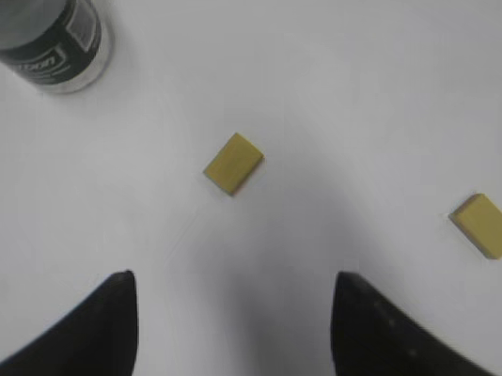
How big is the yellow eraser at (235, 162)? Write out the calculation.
Real size: about 3.2 cm
Edges: (216, 186), (251, 143)
Size in pixels = sqrt((251 - 216)^2 + (186 - 143)^2) = 55 px
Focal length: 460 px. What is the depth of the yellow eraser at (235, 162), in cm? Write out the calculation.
Distance from the camera = focal length * real size / size in pixels = 460 * 3.2 / 55 = 26.8 cm
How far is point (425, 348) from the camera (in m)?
0.082
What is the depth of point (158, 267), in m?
0.273
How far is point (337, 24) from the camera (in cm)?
28.4
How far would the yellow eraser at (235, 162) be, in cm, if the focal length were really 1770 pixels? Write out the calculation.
Distance from the camera = focal length * real size / size in pixels = 1770 * 3.2 / 55 = 103.0 cm
